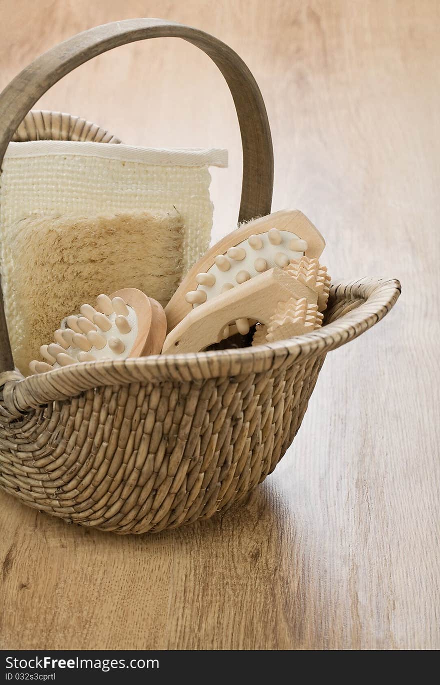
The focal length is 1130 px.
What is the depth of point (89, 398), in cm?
78.1
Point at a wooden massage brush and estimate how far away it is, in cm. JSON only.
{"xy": [258, 306], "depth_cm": 82.2}
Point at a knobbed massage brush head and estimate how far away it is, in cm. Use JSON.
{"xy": [245, 260], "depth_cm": 87.5}
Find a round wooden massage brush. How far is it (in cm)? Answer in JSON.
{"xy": [107, 332], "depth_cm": 88.1}
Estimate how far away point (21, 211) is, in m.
0.941
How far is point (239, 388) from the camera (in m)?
0.773
